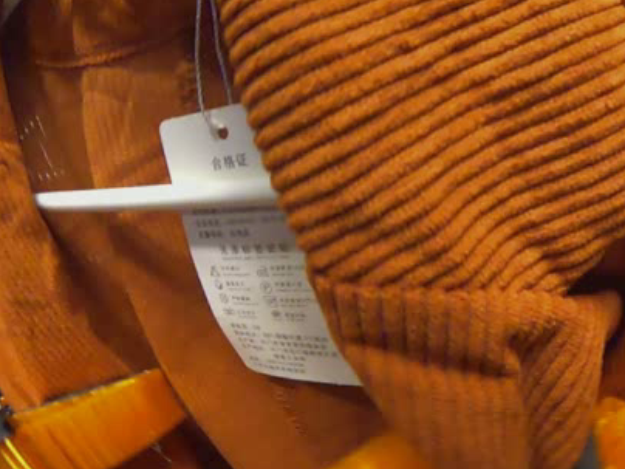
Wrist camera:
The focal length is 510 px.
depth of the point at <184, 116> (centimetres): 13
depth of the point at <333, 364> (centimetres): 14
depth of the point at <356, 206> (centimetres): 7
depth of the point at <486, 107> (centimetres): 7
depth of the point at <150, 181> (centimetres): 15
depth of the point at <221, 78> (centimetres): 12
